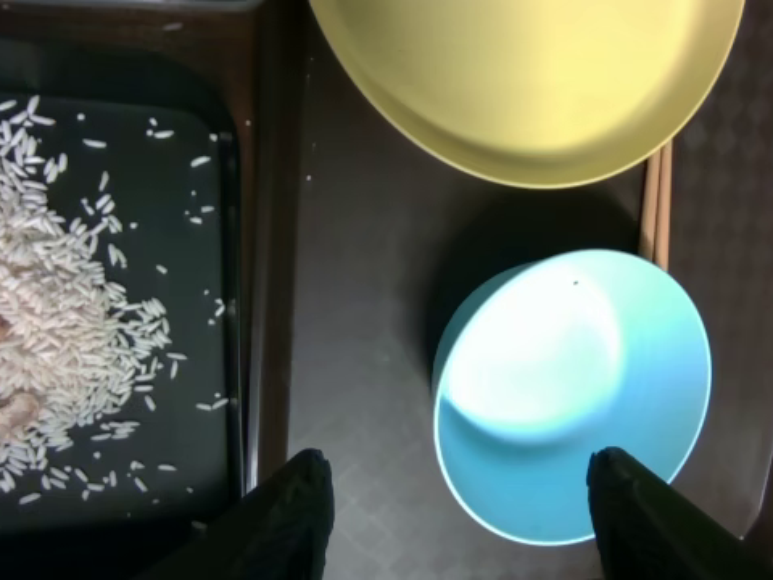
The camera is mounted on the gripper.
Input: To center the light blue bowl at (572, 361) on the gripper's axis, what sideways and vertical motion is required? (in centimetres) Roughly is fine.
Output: right by 6 and down by 7
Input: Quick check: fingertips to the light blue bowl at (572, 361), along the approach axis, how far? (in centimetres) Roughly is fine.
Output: 14
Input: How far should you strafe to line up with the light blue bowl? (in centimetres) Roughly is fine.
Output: right by 6
